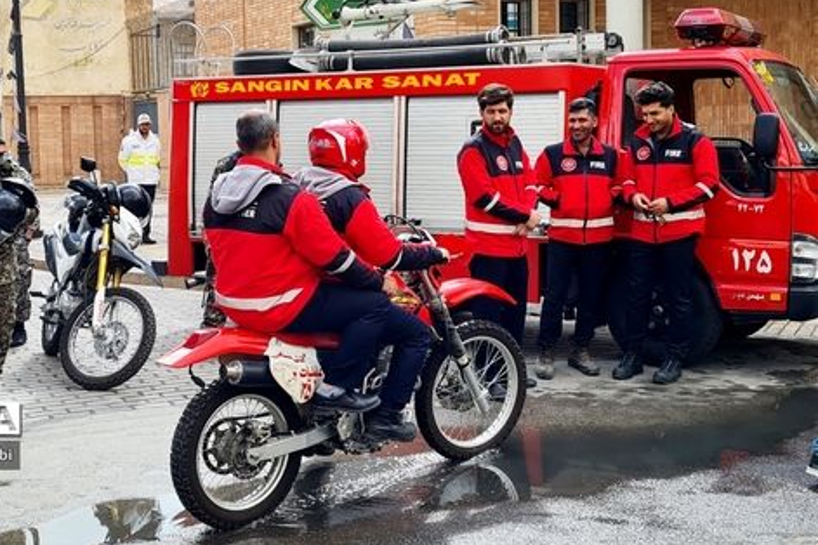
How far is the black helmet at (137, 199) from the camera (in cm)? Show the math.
Edges: (118, 186), (151, 211)
Actual span ~ 30.1 cm
Span in pixels = sqrt((151 - 118)**2 + (211 - 186)**2) = 41 px
Focal length ~ 1160 px
Depth = focal length * actual span / span in pixels = 1160 * 30.1 / 41 = 851.6 cm
